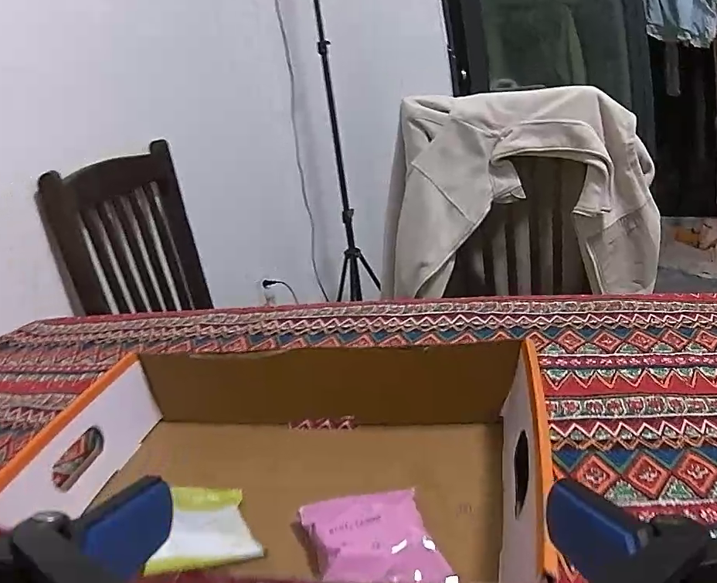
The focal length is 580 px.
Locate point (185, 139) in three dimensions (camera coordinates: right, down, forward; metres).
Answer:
(-0.421, -0.378, 1.335)

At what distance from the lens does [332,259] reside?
1.976 meters

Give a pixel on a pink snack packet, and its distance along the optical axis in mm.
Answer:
[375, 539], 293 mm

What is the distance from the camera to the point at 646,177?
1059mm

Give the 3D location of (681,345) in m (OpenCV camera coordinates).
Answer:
(0.312, 0.046, 0.493)

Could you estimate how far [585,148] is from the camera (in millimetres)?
1049

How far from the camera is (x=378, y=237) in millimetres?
1948

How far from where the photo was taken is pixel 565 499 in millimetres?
115

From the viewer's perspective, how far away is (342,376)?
0.436m

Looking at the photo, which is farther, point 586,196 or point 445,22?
point 445,22

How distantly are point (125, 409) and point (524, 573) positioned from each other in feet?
1.151

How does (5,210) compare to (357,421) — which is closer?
(357,421)

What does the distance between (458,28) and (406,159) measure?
89.7 cm

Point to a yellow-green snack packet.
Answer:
(205, 525)

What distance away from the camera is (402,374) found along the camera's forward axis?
42.5 cm

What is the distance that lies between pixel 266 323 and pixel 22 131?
597 millimetres

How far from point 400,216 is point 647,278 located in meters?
0.541

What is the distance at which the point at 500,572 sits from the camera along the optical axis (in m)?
0.279

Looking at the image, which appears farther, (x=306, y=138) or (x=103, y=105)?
(x=306, y=138)

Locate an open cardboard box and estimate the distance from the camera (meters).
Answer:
[530, 407], 0.325 meters
